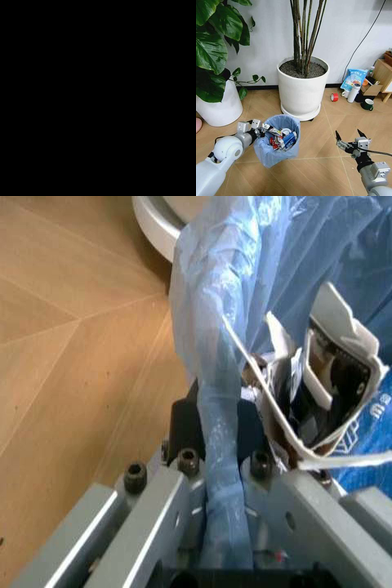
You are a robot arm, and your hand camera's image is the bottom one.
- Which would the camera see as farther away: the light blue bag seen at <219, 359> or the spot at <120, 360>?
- The spot at <120, 360>
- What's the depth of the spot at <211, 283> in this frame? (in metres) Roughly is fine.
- 0.10 metres
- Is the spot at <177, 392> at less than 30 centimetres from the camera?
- No
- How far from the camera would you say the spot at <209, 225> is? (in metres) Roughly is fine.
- 0.12 metres
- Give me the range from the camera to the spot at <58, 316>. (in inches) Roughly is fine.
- 19 inches
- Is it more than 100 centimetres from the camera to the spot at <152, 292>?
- No
